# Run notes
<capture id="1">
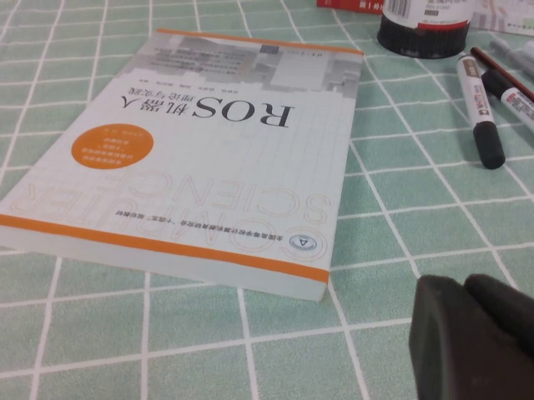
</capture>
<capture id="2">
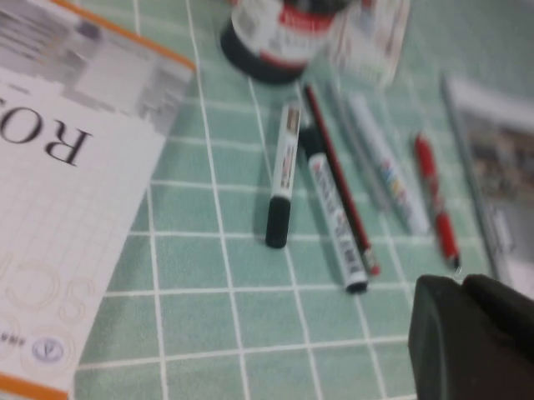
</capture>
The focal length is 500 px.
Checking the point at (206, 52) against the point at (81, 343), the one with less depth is the point at (81, 343).
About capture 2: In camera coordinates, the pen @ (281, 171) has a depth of thirty-nine centimetres.
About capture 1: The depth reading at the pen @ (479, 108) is thirty-eight centimetres.
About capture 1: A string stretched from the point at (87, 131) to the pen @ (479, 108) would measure twenty-eight centimetres.
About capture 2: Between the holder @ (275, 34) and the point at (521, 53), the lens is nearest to the holder @ (275, 34).
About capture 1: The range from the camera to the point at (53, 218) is twenty-eight centimetres.
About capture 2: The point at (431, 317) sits ten centimetres from the camera.
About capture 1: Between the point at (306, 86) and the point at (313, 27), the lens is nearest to the point at (306, 86).
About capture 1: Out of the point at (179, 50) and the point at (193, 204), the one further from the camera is the point at (179, 50).
